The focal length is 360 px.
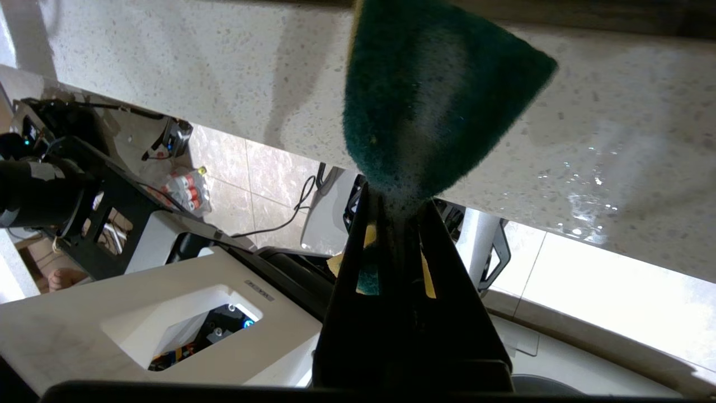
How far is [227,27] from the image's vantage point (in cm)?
24.8

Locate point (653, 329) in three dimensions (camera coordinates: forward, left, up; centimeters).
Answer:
(104.0, -86.4, -37.5)

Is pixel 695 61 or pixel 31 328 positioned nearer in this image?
pixel 695 61

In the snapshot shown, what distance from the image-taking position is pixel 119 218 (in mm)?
484

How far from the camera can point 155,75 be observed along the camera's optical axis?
310 mm

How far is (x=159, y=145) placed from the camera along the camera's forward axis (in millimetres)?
1733

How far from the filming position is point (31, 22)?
0.375m

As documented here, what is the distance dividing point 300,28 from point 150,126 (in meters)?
1.859

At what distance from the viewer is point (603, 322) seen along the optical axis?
1.103 metres

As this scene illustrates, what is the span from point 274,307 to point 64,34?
0.349m

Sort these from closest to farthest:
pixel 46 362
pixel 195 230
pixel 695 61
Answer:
pixel 695 61
pixel 46 362
pixel 195 230

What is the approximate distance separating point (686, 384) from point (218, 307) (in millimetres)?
1375

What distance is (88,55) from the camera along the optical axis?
34.8 cm

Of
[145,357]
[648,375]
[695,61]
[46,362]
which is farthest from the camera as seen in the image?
[648,375]

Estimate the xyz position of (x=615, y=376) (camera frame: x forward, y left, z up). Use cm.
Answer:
(108.8, -78.7, -53.5)

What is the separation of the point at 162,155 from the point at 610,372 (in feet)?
6.592

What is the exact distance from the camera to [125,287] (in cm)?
30.6

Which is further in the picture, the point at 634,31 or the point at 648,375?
the point at 648,375

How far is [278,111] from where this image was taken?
260 millimetres

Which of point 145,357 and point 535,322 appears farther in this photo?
point 535,322

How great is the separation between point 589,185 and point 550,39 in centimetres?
7.3

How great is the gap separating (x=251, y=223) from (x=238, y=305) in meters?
1.390

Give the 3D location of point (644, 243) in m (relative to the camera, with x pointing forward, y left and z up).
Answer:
(0.176, -0.141, -0.020)
